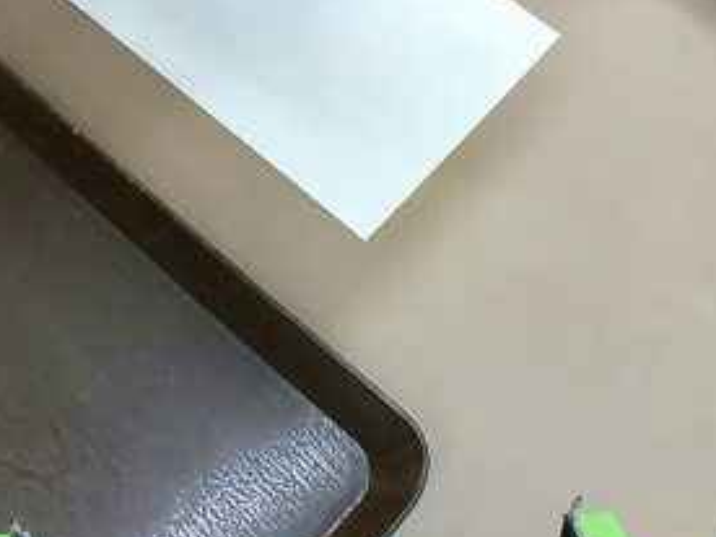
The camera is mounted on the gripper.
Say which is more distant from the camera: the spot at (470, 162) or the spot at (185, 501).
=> The spot at (470, 162) is further.
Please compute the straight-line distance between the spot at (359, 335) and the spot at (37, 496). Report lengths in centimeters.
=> 18.2 cm or so.
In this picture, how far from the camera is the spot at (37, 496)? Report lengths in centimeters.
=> Close to 41.4 cm.
